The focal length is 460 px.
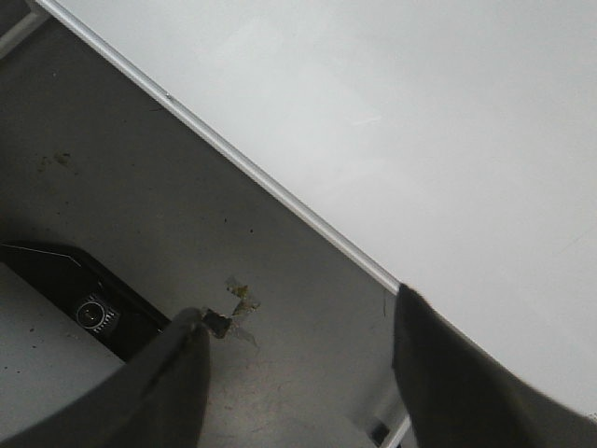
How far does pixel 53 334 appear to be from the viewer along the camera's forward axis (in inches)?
29.55

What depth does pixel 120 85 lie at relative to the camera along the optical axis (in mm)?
1137

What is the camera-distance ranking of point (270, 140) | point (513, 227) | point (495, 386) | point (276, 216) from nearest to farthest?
point (495, 386), point (513, 227), point (270, 140), point (276, 216)

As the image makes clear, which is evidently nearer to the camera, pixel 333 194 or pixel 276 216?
pixel 333 194

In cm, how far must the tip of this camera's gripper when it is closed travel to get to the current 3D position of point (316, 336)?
99.5

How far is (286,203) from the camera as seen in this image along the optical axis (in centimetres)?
45.5

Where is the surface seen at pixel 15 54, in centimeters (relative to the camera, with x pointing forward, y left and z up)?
(110.8, 67.1, 37.9)

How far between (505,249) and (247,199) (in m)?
0.807

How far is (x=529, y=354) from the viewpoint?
0.415m

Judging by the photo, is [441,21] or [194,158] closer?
[441,21]

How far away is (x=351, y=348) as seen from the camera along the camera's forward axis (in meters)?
1.084

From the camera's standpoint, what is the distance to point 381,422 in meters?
1.059

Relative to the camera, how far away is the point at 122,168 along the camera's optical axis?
109.4 cm

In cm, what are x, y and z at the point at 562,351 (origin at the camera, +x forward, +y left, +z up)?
(39.6, -22.8, -11.8)

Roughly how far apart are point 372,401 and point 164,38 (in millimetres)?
927

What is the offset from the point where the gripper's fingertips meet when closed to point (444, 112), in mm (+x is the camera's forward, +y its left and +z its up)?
(217, -104, 105)

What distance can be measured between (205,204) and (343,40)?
81.1 cm

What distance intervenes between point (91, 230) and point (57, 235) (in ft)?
0.238

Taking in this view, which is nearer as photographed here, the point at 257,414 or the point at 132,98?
the point at 257,414

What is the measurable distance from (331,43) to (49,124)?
961 millimetres

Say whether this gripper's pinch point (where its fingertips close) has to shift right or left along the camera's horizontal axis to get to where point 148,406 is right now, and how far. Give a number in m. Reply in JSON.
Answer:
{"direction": "left", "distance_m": 0.026}

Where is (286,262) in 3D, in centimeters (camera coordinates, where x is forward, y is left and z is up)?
(110.2, 2.1, -11.9)

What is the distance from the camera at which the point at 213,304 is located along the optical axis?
1059 millimetres

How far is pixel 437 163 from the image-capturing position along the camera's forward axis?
357mm

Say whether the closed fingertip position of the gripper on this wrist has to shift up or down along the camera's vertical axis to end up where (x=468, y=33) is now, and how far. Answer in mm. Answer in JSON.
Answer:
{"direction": "up", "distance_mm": 148}

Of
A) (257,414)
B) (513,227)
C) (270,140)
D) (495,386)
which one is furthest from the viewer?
(257,414)

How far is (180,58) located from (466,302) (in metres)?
0.341
